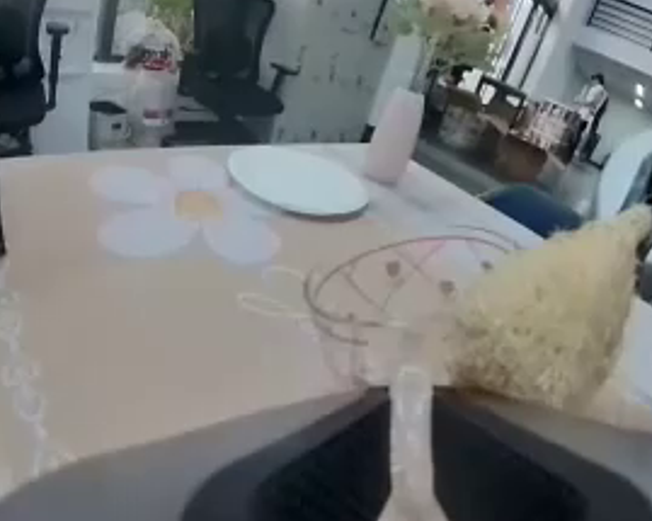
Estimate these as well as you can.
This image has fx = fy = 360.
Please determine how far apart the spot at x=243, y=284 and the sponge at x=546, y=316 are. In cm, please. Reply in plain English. The distance of the spot at x=243, y=284 from the sponge at x=546, y=316 is about 19.9 centimeters.
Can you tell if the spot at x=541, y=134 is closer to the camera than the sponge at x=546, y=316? No
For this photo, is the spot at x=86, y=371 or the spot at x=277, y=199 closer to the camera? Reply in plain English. From the camera's viewpoint, the closer of the spot at x=86, y=371 and the spot at x=277, y=199 is the spot at x=86, y=371.
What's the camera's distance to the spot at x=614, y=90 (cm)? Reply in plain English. The depth of the spot at x=614, y=90 is 374.0 centimeters.
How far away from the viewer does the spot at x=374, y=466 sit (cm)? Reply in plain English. Along the camera's viewing axis, the spot at x=374, y=466 is 10.2 centimeters out.
